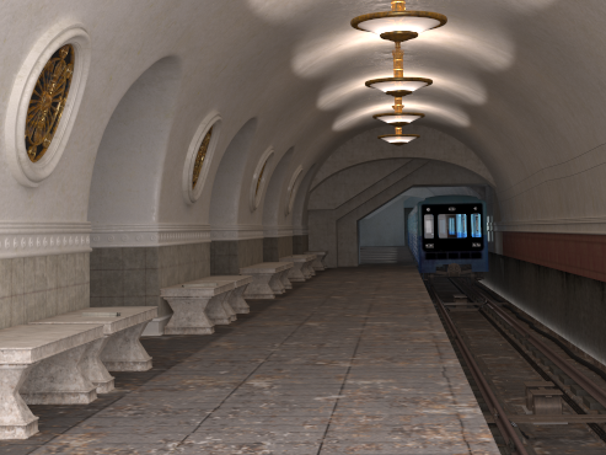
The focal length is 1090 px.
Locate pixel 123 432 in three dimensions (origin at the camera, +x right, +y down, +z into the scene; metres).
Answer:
(-1.02, 1.16, 6.32)

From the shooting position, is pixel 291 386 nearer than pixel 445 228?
Yes

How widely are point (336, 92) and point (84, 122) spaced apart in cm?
1216

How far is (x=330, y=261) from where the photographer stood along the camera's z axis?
32.2 metres

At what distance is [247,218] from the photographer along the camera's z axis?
19303 mm

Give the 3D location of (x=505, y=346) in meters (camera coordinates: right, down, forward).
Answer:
(3.83, 2.23, 20.80)

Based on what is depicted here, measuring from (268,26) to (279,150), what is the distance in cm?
841

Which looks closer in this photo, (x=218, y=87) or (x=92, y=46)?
(x=92, y=46)

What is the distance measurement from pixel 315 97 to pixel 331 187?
11.8 metres

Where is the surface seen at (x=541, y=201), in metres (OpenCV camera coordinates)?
(4.81, -0.54, 21.94)

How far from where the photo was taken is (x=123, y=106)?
38.4 feet

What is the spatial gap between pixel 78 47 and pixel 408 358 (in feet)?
12.8

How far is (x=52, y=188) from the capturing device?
8386mm

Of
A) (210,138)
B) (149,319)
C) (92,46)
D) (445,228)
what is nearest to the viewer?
(92,46)

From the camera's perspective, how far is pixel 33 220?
7982 millimetres

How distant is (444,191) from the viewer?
5491 cm

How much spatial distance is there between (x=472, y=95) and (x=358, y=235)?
13.7 meters

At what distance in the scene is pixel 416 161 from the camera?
32.0 metres

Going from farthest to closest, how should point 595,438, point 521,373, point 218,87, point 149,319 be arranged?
point 521,373, point 218,87, point 595,438, point 149,319

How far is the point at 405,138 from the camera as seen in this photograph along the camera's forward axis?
2533 cm

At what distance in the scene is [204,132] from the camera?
43.5ft

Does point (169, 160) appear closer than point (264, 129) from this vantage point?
Yes

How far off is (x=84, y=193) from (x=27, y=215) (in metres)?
1.38
